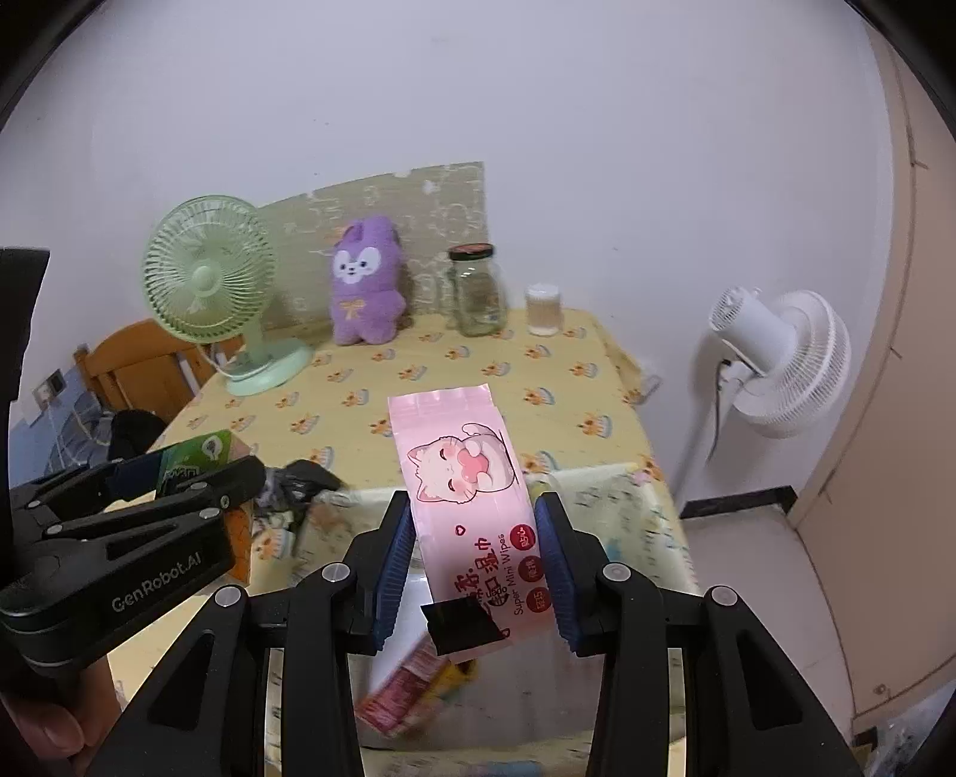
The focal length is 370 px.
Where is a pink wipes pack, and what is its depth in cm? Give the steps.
Position in the image: (472, 516)
Endpoints: (416, 531), (530, 505)
Size in the image = √((530 − 416)² + (531 − 505)²) = 117 px
Actual size ≈ 3.7 cm
Distance from the camera = focal length × actual size / size in the image = 370 × 3.7 / 117 = 11.7 cm
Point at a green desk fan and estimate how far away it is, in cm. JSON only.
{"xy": [210, 260], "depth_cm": 35.7}
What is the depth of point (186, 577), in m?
0.07
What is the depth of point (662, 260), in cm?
58.2
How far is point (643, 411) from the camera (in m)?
0.78
